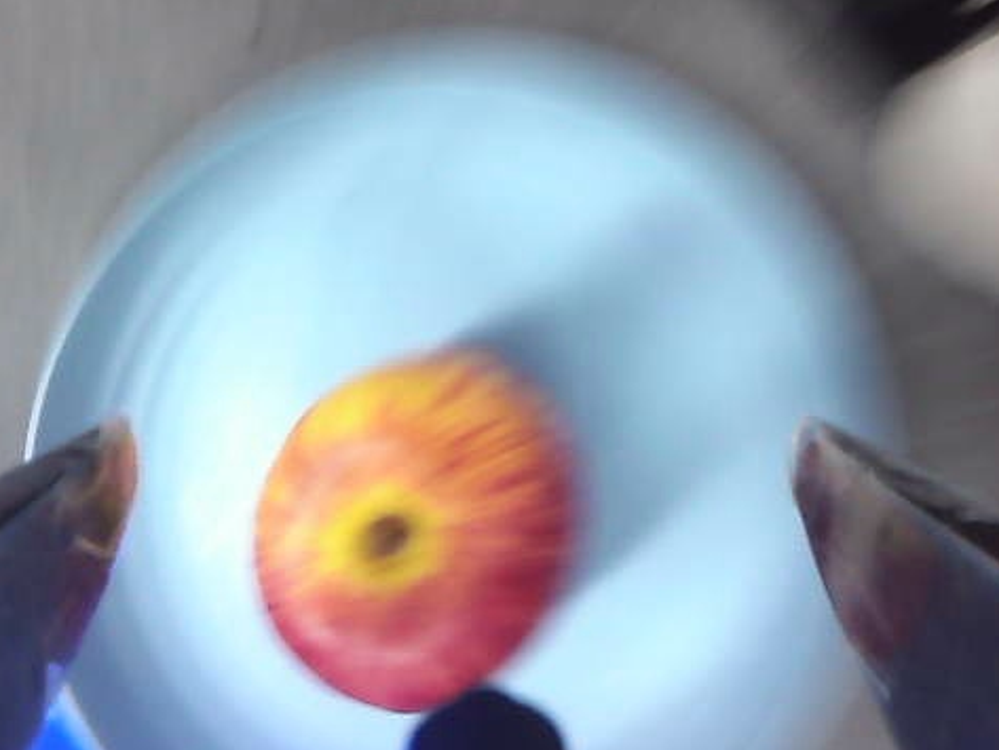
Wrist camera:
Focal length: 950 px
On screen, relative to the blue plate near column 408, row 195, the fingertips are lower.
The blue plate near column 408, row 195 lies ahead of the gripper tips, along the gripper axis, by 12 centimeters.
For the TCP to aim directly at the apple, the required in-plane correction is 1 centimeter to the left and 3 centimeters down.
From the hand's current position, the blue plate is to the left.
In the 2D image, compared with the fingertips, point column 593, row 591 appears lower.
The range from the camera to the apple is 18 centimeters.
